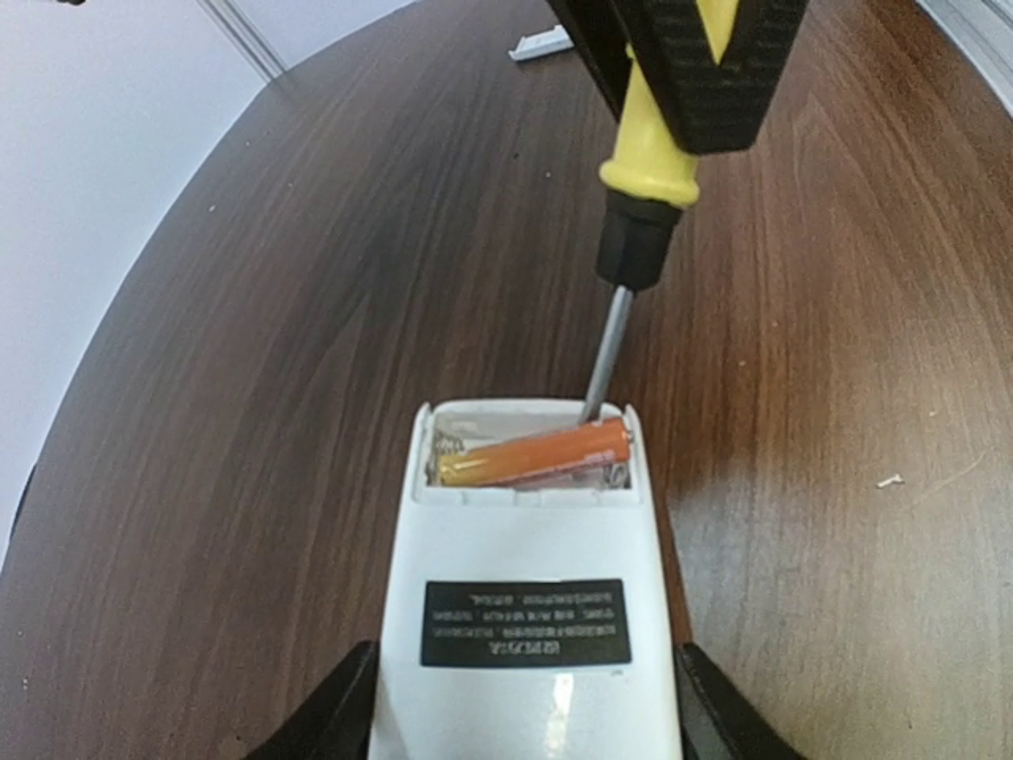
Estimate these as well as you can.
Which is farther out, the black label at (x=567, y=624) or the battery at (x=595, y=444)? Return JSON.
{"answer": "battery"}

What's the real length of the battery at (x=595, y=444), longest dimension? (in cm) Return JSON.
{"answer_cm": 4.3}

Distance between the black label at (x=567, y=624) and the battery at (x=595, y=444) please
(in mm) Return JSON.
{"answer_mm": 43}

